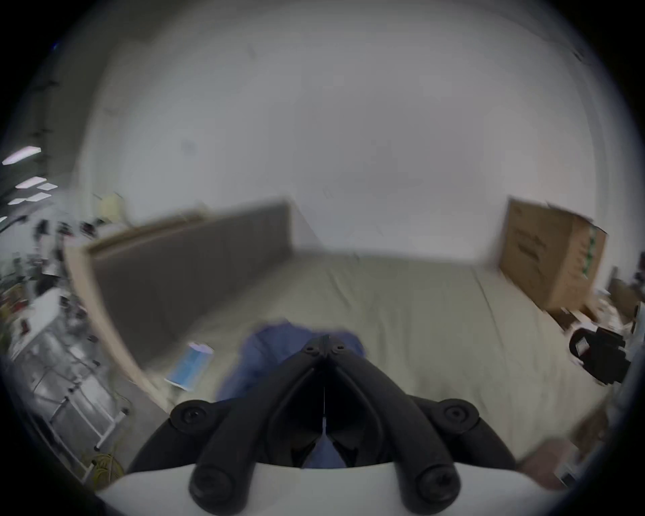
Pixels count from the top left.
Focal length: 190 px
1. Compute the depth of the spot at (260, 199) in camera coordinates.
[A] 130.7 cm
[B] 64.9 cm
A
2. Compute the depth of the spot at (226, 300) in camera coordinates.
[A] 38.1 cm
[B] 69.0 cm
B
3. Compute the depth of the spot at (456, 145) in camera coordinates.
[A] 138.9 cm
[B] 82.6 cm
B
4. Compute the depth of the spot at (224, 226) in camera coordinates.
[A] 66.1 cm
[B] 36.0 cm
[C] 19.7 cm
A
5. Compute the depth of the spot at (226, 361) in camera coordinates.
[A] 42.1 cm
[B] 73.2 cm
A
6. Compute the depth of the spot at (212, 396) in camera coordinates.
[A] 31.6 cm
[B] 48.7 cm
A
